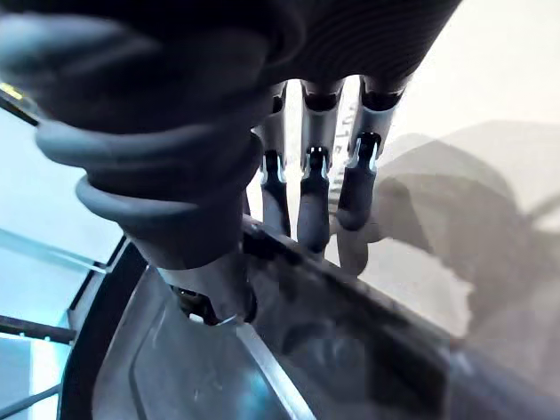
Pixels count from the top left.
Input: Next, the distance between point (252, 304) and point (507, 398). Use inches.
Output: 3.6 inches.
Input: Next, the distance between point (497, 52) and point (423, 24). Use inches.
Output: 4.2 inches.
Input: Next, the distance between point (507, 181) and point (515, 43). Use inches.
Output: 2.8 inches.
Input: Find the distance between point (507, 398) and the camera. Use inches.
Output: 3.4 inches.
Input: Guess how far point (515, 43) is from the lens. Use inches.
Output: 5.3 inches.
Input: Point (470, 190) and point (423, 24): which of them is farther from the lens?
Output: Point (470, 190).
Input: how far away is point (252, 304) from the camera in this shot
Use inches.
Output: 4.4 inches.
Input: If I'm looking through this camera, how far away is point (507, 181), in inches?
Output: 4.6 inches.
